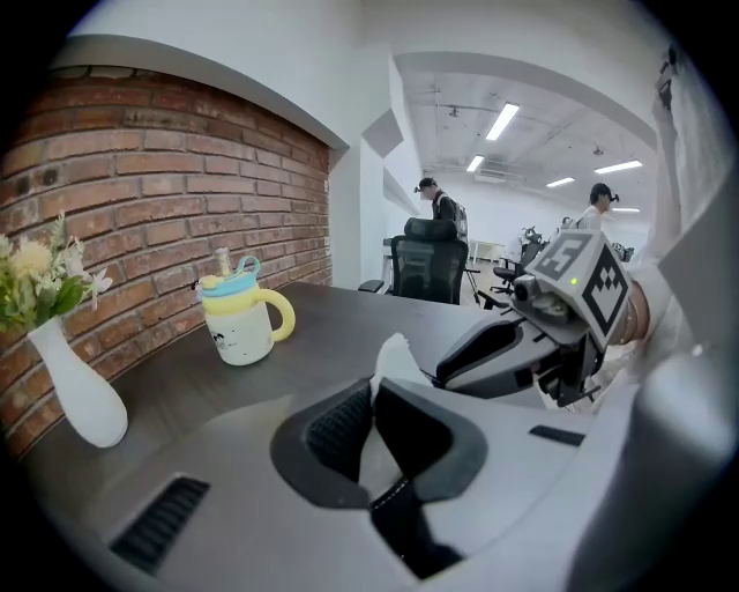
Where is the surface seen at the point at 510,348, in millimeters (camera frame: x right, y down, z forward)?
(121, 44, 123)

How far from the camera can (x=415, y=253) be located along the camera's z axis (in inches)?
46.21

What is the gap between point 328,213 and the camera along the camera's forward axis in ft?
3.074

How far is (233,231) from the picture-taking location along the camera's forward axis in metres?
0.449

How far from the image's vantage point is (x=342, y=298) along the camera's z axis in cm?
59.3

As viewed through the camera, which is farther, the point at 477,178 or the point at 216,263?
the point at 477,178

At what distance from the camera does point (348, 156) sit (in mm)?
793

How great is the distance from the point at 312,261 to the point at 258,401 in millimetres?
751

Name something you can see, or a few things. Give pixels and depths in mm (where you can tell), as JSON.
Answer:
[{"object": "brick wall", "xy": [174, 198]}, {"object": "tissue", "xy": [393, 353]}, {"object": "black office chair", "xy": [427, 267], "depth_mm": 1149}]

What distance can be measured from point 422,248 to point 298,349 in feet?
3.500

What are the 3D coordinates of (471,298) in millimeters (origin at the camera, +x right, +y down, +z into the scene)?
(1616, 25, 2554)

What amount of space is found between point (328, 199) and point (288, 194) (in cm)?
32.5

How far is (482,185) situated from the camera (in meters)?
4.181

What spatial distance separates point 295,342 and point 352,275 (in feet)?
2.391

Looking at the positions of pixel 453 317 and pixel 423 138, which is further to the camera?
pixel 423 138

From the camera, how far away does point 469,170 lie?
4.048 metres

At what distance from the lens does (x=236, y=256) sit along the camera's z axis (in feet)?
1.556

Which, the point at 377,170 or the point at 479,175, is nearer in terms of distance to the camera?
the point at 377,170
